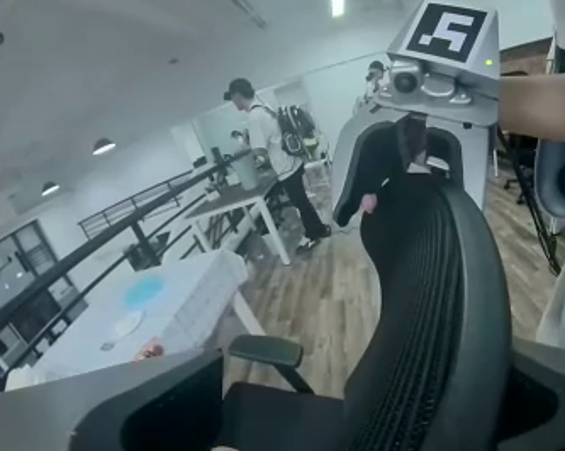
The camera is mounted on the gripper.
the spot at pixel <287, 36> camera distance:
4.633 m
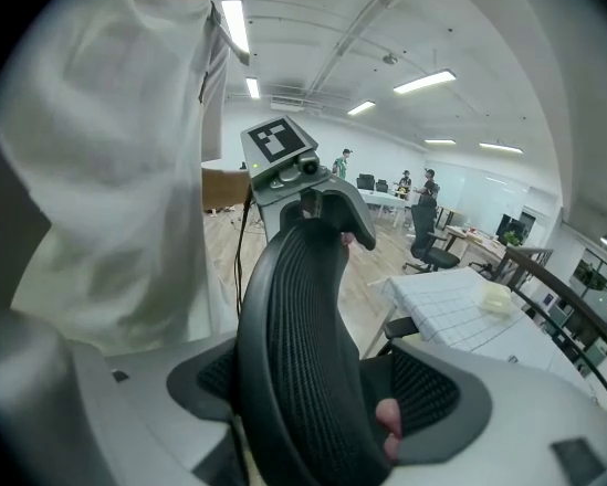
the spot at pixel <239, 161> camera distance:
4.671 m
